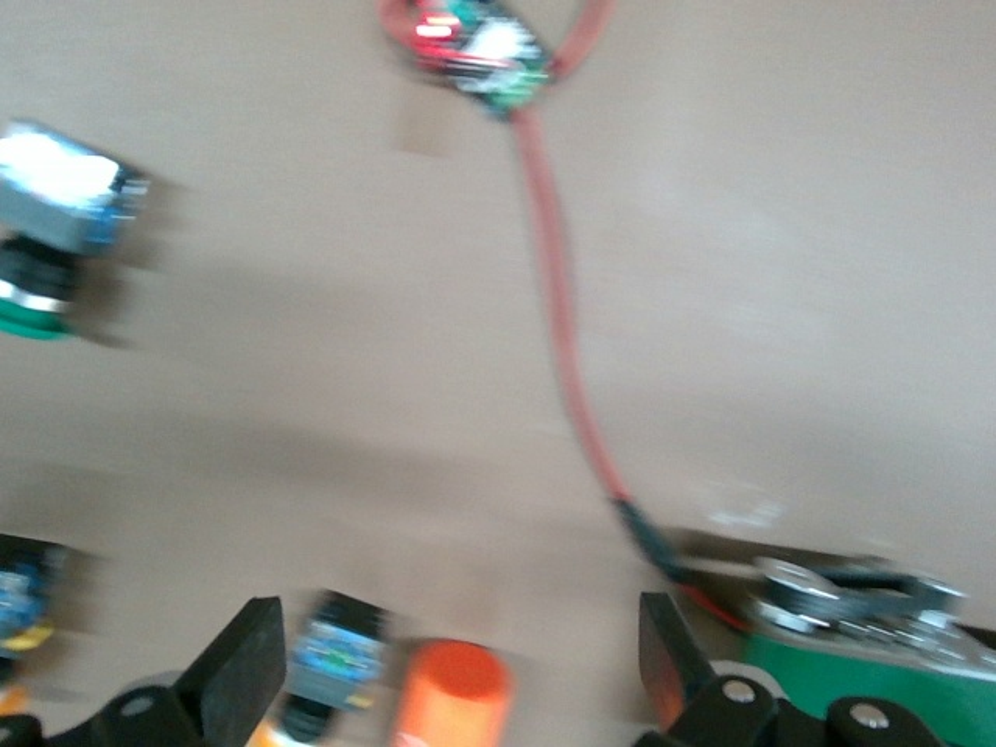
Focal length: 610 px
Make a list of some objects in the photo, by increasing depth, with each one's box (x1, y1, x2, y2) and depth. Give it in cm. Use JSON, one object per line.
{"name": "circuit board", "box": [416, 0, 549, 117], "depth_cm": 24.8}
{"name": "orange plastic cylinder", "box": [394, 641, 514, 747], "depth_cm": 27.6}

